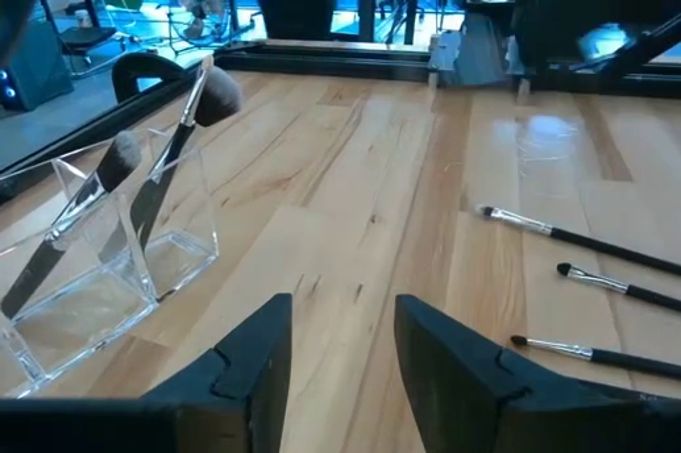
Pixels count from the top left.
If a banner gradually covered the image from the bottom up, which of the slim makeup brush @ x=569, y=270 or the handle @ x=607, y=357 would be hidden first? Answer: The handle.
Turn this picture through a full turn: is the slim makeup brush @ x=569, y=270 then on the left or right of it? Answer: Right.
If the slim makeup brush @ x=569, y=270 were moved across to the opposite side of the gripper, which way would it go in the image, left or right? Answer: Left.
